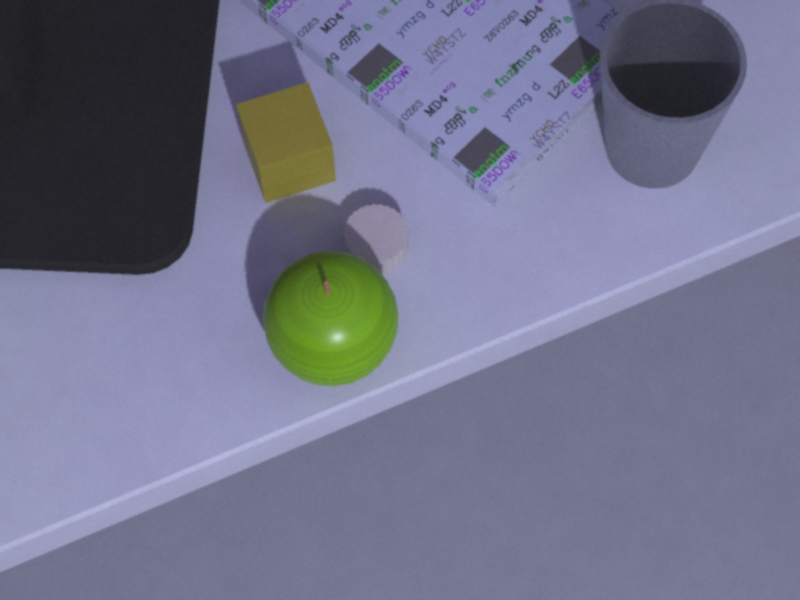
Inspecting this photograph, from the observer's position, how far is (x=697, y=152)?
2.880ft

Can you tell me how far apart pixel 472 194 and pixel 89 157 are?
0.649ft

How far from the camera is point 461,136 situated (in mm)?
910

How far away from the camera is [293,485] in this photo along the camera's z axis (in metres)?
1.544

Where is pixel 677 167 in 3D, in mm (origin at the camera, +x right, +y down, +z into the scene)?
(139, -66, 886)

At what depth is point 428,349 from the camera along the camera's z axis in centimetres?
87.6

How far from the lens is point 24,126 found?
36.22 inches

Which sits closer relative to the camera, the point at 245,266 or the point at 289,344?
the point at 289,344

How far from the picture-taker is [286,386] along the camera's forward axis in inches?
34.23

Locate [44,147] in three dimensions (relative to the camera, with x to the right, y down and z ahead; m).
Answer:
(-0.183, -0.079, 0.915)

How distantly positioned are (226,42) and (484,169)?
0.162 m

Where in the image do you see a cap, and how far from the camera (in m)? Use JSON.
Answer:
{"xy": [377, 237], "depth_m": 0.885}

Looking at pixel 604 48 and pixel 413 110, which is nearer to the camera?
pixel 604 48

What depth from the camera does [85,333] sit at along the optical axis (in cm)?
88.2

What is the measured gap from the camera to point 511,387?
1579 millimetres

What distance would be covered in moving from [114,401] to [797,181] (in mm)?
364

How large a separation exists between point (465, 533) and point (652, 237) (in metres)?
0.670
